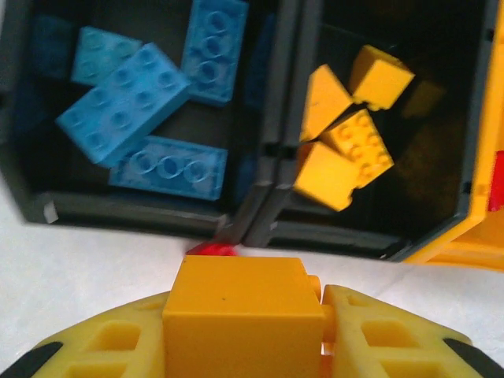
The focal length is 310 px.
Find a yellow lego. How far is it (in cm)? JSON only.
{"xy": [380, 76], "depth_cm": 21.9}
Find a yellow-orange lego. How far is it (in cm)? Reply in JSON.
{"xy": [327, 176], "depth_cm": 20.3}
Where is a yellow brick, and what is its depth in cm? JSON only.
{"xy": [244, 316], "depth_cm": 6.5}
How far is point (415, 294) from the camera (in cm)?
26.5
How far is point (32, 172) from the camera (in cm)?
14.6
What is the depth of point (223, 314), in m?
0.065
